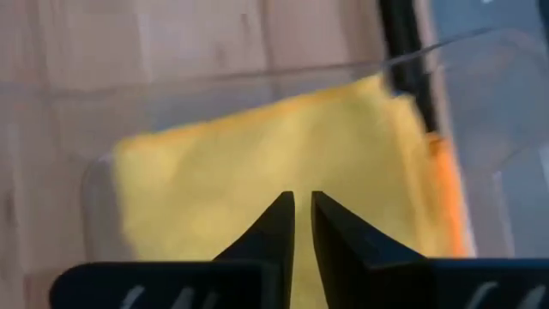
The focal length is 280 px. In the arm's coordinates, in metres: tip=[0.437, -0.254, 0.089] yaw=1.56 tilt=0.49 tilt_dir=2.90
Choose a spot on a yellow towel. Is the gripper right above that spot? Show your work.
Yellow towel: at (258, 172)
Going straight down, the gripper lands at: (275, 196)
Gap right in the picture ≈ -0.013 m
Gap up in the picture ≈ 0.016 m
Picture right, in the arm's axes = (cos(yaw), sin(yaw)) = (cos(1.56), sin(1.56)) = (0.011, 1.000)
Picture up, in the arm's axes = (-sin(yaw), cos(yaw)) = (-1.000, 0.011)
Move = gap right * picture right + gap up * picture up = -0.013 * (0.011, 1.000) + 0.016 * (-1.000, 0.011) = (-0.016, -0.013) m
New position = tip + move = (0.437, -0.254) + (-0.016, -0.013) = (0.421, -0.267) m
Distance to move = sqrt((-0.016)^2 + (-0.013)^2) = 0.021 m
Lined up (within 0.02 m)? 0.021 >= 0.02, so no
